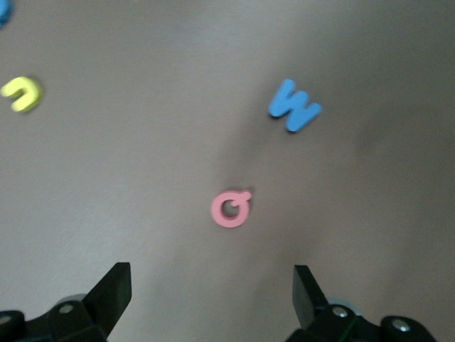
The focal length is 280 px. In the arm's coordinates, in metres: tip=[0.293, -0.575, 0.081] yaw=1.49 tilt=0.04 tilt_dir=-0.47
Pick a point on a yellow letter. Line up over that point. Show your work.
Yellow letter: at (23, 93)
Spot straight below the gripper: (220, 229)
Gap right in the picture ≈ -0.168 m
Gap up in the picture ≈ 0.124 m
Picture right, in the arm's axes = (cos(yaw), sin(yaw)) = (cos(1.49), sin(1.49)) = (0.081, 0.997)
Picture up, in the arm's axes = (-sin(yaw), cos(yaw)) = (-0.997, 0.081)
Move = gap right × picture right + gap up × picture up = -0.168 × (0.081, 0.997) + 0.124 × (-0.997, 0.081) = (-0.137, -0.157) m
Goal = tip + move = (0.293, -0.575) + (-0.137, -0.157) = (0.156, -0.732) m
Distance to move = √((-0.137)² + (-0.157)²) = 0.208 m
Lined up already (within 0.02 m)? 0.208 ≥ 0.02, so no
